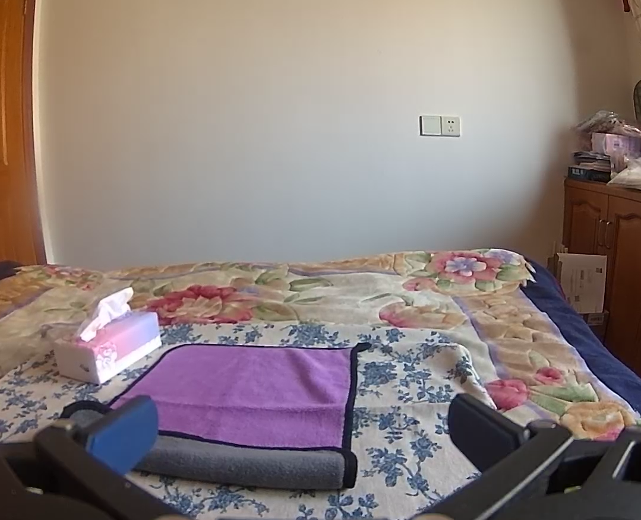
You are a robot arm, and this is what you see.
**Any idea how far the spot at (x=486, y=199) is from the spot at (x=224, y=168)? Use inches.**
45.0 in

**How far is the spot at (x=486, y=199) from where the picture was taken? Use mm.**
1798 mm

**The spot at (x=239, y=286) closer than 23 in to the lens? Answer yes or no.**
no

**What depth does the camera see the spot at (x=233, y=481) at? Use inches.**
13.2 in

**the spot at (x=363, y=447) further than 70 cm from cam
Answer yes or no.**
no

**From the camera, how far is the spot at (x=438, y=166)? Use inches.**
70.4 in

